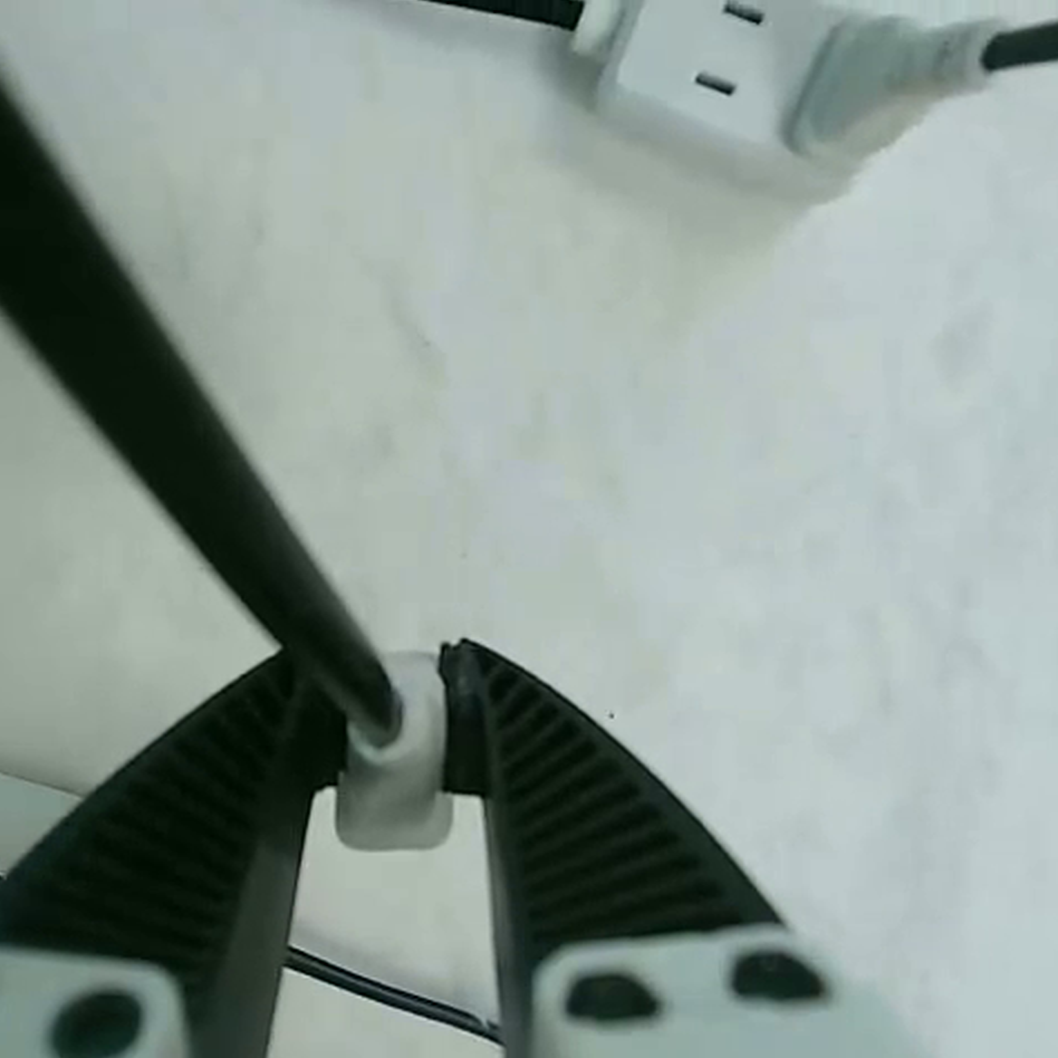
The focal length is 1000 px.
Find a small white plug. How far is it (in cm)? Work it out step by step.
Position in the image: (391, 786)
Opposite edges: (347, 752), (445, 752)
Size in pixels = 445 − 347 = 98 px
Real size ≈ 1.2 cm
Depth = focal length × real size ÷ size in pixels = 1000 × 1.2 ÷ 98 = 12.2 cm
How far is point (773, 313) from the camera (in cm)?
19.9
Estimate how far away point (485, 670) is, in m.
0.128
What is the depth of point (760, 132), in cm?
19.1
